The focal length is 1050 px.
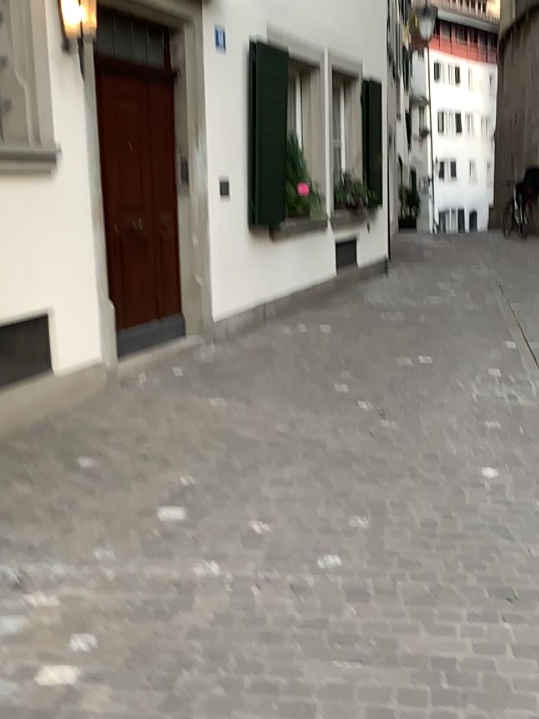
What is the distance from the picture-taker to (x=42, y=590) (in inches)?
144

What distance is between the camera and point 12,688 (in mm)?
2994

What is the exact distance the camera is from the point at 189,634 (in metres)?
3.31

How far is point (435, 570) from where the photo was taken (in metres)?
3.80

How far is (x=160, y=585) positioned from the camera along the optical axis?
370 centimetres

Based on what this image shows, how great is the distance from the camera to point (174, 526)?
4278mm
